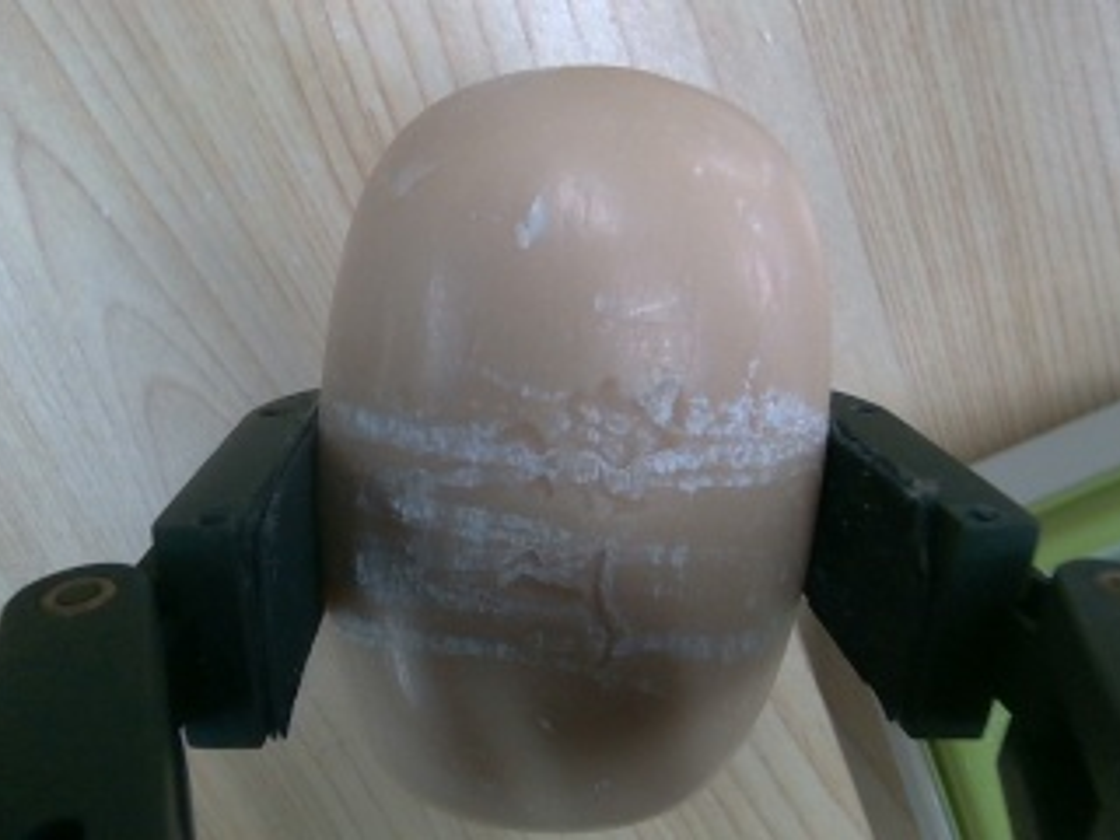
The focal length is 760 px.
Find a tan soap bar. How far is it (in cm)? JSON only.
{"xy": [575, 372], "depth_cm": 6.1}
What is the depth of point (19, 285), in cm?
13.2
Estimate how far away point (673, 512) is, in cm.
6.5
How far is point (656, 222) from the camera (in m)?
0.062
